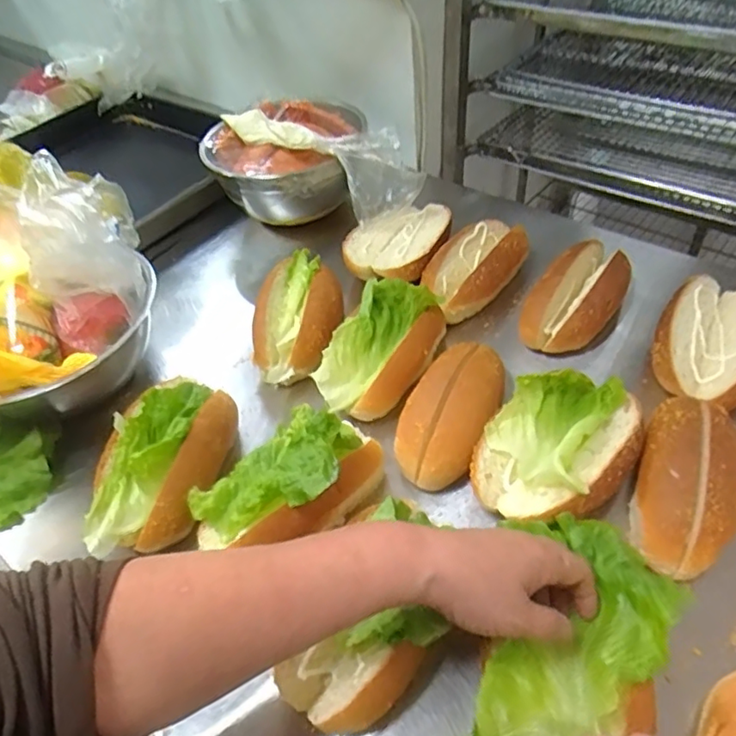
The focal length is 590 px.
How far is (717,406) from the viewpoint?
1.625 feet

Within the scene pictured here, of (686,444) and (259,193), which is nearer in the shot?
(686,444)

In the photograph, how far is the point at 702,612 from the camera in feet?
1.400

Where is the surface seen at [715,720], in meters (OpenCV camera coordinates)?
(0.206, 0.209, 0.351)

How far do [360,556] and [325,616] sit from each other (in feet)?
0.111

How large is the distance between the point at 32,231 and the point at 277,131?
337 mm

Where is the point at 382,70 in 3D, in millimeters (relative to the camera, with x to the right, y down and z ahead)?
(20, -420, 837)

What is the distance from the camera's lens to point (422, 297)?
58.2cm

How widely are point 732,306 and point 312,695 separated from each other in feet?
1.708

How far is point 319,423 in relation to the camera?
0.459m

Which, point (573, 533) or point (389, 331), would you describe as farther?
point (389, 331)

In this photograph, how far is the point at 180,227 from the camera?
0.804 meters

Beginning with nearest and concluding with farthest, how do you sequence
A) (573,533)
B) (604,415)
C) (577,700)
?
(577,700)
(573,533)
(604,415)

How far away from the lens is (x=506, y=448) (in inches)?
18.56

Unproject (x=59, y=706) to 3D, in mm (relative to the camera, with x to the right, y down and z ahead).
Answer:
(-122, 134, 235)

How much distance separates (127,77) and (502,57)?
583 millimetres

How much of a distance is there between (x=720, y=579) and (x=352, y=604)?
1.004ft

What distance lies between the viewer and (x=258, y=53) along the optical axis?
100.6 cm

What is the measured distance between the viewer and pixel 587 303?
1.879 feet

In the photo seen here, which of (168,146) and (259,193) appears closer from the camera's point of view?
(259,193)

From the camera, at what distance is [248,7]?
912 mm

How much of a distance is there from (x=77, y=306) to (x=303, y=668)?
40.2 cm

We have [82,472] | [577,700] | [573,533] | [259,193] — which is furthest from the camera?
[259,193]
